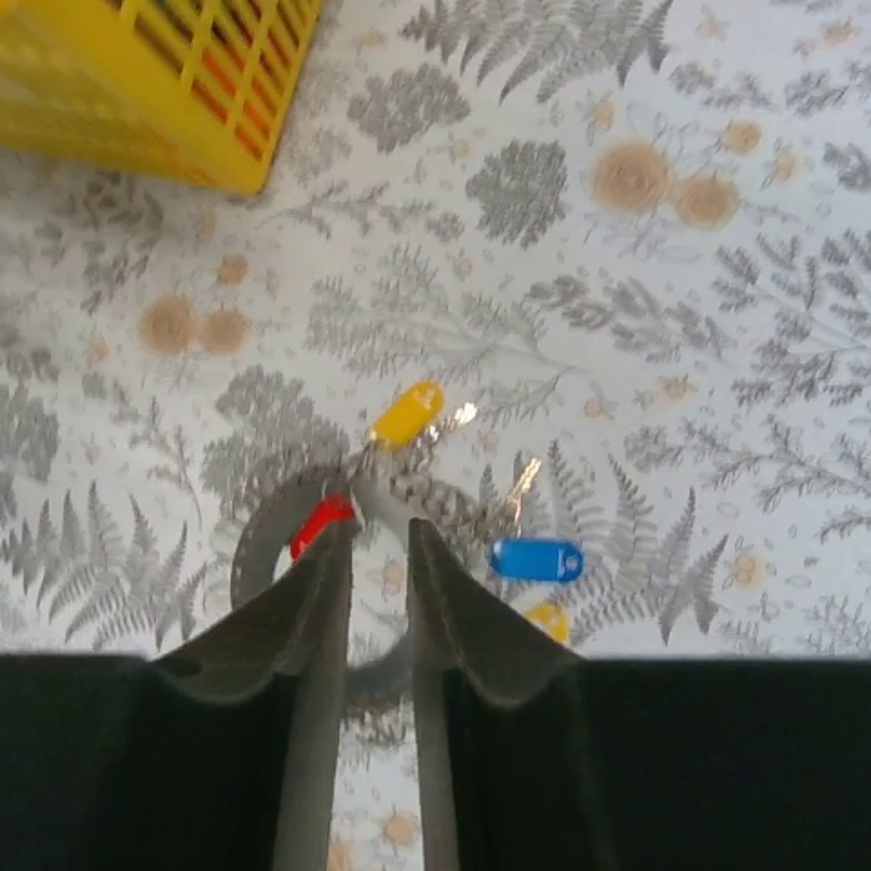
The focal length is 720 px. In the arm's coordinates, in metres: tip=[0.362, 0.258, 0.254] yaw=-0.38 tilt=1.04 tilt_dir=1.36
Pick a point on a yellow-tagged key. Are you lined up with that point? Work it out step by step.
Yellow-tagged key: pixel (423, 400)
Spot straight below the gripper: (508, 540)
Error right in the picture ≈ -0.045 m
Error up in the picture ≈ 0.078 m
Picture right, in the arm's axes = (cos(yaw), sin(yaw)) = (cos(-0.38), sin(-0.38)) = (0.929, -0.371)
Picture up, in the arm's axes = (-sin(yaw), cos(yaw)) = (0.371, 0.929)
Move = error right × picture right + error up × picture up = -0.045 × (0.929, -0.371) + 0.078 × (0.371, 0.929) = (-0.013, 0.089) m
Target = tip + move = (0.362, 0.258) + (-0.013, 0.089) = (0.349, 0.347) m
Distance to move = √((-0.013)² + 0.089²) = 0.090 m
Lined up (within 0.02 m)? 0.090 ≥ 0.02, so no
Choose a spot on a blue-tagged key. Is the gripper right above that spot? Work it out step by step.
Blue-tagged key: pixel (552, 561)
Spot straight below the gripper: (508, 540)
Error right in the picture ≈ 0.022 m
Error up in the picture ≈ -0.010 m
Picture right, in the arm's axes = (cos(yaw), sin(yaw)) = (cos(-0.38), sin(-0.38)) = (0.929, -0.371)
Picture up, in the arm's axes = (-sin(yaw), cos(yaw)) = (0.371, 0.929)
Move = error right × picture right + error up × picture up = 0.022 × (0.929, -0.371) + (-0.010) × (0.371, 0.929) = (0.017, -0.017) m
Target = tip + move = (0.362, 0.258) + (0.017, -0.017) = (0.379, 0.241) m
Distance to move = √(0.017² + (-0.017)²) = 0.024 m
Lined up (within 0.02 m)? 0.024 ≥ 0.02, so no
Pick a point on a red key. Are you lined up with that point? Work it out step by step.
Red key: pixel (338, 503)
Spot straight below the gripper: (508, 540)
Error right in the picture ≈ -0.093 m
Error up in the picture ≈ 0.021 m
Picture right, in the arm's axes = (cos(yaw), sin(yaw)) = (cos(-0.38), sin(-0.38)) = (0.929, -0.371)
Picture up, in the arm's axes = (-sin(yaw), cos(yaw)) = (0.371, 0.929)
Move = error right × picture right + error up × picture up = -0.093 × (0.929, -0.371) + 0.021 × (0.371, 0.929) = (-0.079, 0.054) m
Target = tip + move = (0.362, 0.258) + (-0.079, 0.054) = (0.283, 0.312) m
Distance to move = √((-0.079)² + 0.054²) = 0.096 m
Lined up (within 0.02 m)? 0.096 ≥ 0.02, so no
